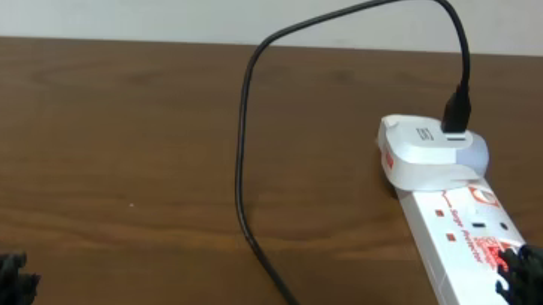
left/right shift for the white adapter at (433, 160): 12.2cm right
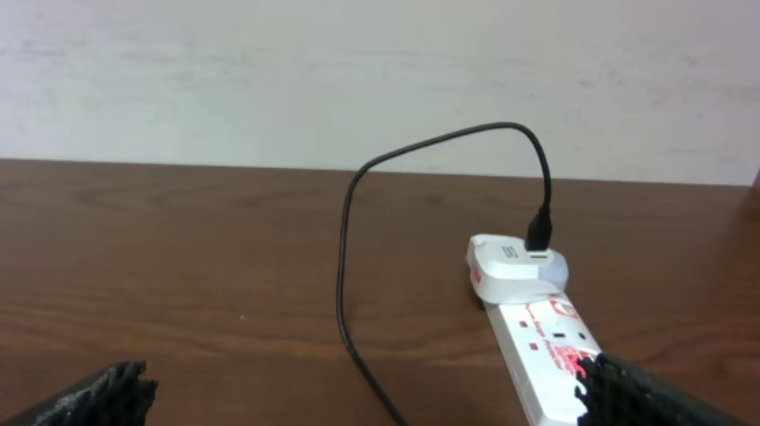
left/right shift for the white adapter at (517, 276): 12.2cm right
